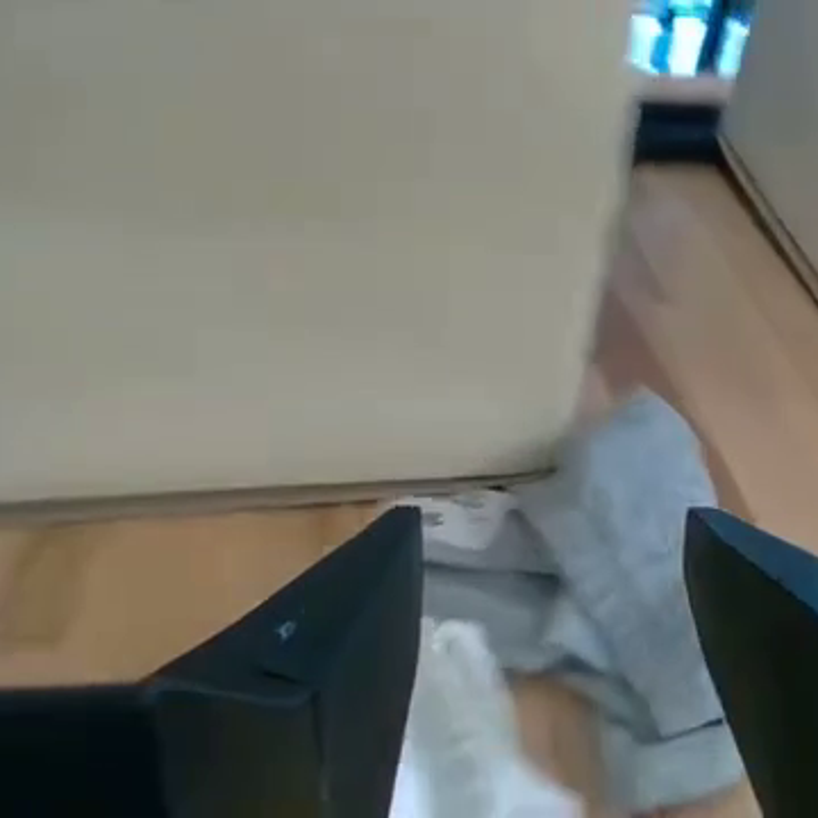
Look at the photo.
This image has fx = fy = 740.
The in-plane displacement between the gripper axis and the grey garment located at (585, 621) amounts to 2.0 cm right and 10.6 cm down.
